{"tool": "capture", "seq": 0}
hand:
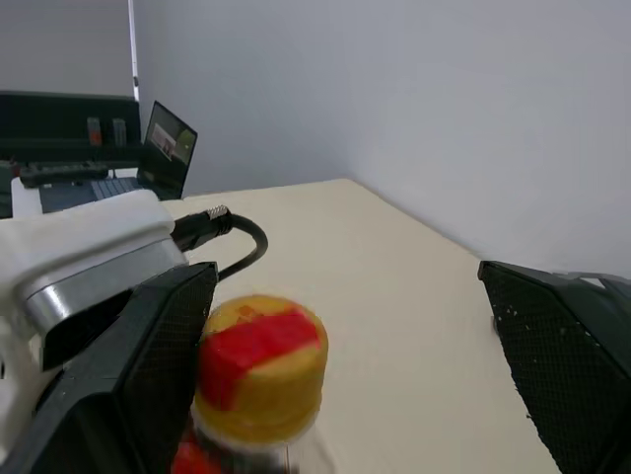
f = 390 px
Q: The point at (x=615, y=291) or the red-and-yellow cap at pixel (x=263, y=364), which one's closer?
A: the red-and-yellow cap at pixel (x=263, y=364)
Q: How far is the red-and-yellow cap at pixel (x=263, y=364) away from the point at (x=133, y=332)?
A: 0.026 m
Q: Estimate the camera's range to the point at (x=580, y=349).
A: 0.065 m
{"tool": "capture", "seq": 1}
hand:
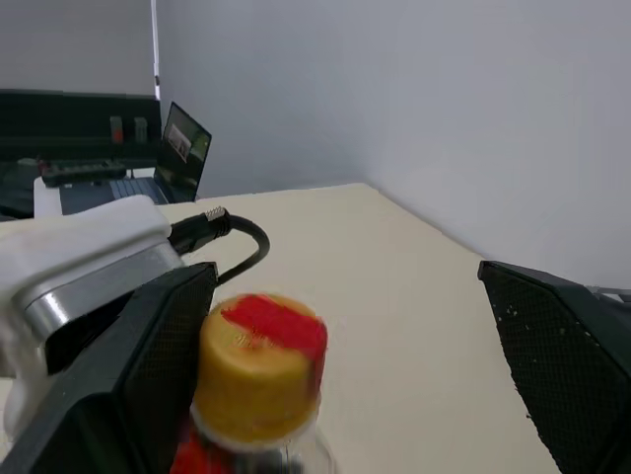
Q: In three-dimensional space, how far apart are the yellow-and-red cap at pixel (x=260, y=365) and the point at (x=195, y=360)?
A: 0.014 m
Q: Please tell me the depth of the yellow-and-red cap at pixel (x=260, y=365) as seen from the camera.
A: 0.082 m
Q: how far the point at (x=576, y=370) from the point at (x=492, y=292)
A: 0.032 m
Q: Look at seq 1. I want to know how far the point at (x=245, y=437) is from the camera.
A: 0.083 m
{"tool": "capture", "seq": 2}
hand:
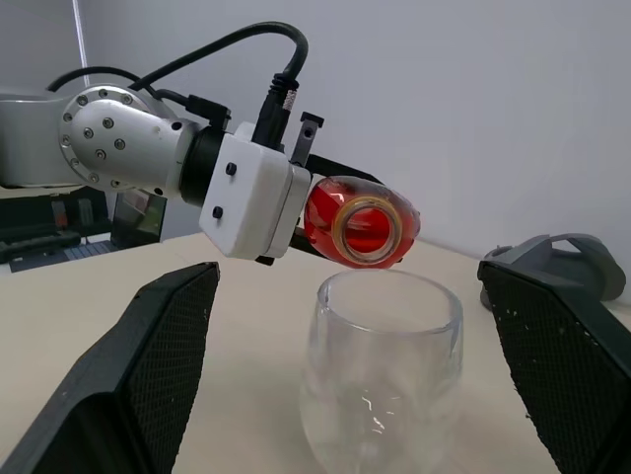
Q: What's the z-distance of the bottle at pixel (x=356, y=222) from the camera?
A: 0.187 m
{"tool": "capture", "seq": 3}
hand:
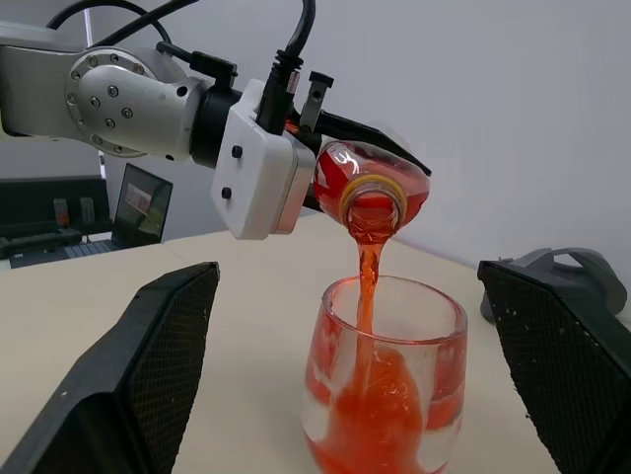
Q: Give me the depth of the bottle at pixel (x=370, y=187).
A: 0.178 m
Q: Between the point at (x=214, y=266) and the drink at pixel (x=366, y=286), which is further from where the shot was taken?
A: the drink at pixel (x=366, y=286)
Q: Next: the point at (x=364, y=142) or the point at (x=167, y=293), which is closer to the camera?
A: the point at (x=167, y=293)
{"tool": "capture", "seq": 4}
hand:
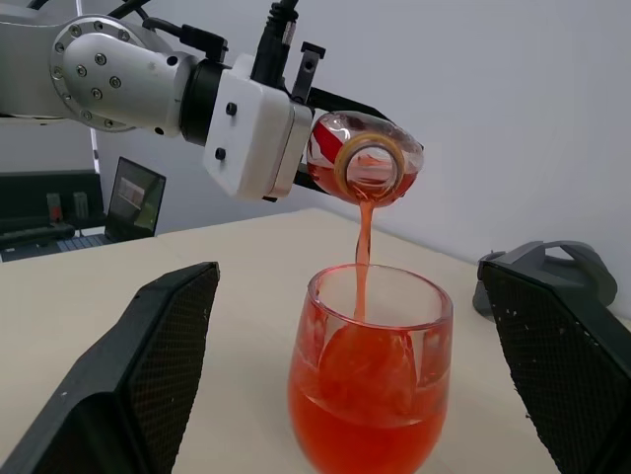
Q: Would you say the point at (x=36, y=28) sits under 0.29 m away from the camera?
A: yes
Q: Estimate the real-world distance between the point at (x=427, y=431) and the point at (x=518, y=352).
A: 0.104 m
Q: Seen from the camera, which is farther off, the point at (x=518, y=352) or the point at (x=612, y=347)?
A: the point at (x=518, y=352)
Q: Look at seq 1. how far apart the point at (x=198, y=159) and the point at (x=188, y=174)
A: 0.049 m
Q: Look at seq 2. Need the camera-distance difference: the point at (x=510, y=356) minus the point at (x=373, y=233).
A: -0.099 m
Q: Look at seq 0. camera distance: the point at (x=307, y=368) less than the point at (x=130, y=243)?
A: yes
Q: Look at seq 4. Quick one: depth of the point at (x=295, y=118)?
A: 0.182 m
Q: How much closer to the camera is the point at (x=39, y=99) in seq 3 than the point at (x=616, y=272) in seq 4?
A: 0.330 m
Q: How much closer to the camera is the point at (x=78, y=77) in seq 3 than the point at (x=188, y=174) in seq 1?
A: 0.691 m
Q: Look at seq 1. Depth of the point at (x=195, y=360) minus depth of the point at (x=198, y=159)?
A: -0.796 m
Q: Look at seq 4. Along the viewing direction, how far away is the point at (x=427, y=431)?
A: 0.168 m
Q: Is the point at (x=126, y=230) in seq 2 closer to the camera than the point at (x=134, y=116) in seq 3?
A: no
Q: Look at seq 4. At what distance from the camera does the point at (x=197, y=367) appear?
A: 0.081 m
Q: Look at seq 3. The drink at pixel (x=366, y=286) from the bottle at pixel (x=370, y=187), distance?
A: 0.051 m
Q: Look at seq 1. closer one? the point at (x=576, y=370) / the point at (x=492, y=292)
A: the point at (x=576, y=370)
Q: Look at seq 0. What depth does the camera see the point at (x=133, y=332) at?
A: 0.065 m
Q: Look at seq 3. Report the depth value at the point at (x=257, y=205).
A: 0.167 m
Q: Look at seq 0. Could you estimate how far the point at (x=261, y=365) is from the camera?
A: 0.077 m
